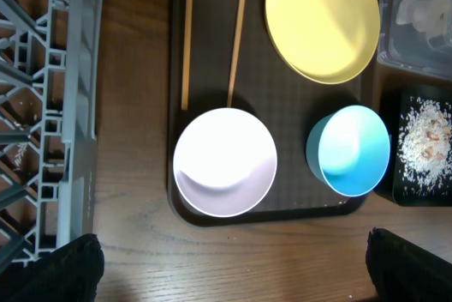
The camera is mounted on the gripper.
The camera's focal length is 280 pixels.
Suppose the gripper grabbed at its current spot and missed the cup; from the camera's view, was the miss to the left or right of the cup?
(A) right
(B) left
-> B
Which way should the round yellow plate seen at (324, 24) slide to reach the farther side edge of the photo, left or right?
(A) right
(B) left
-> B
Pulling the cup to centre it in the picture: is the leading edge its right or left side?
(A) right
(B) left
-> B
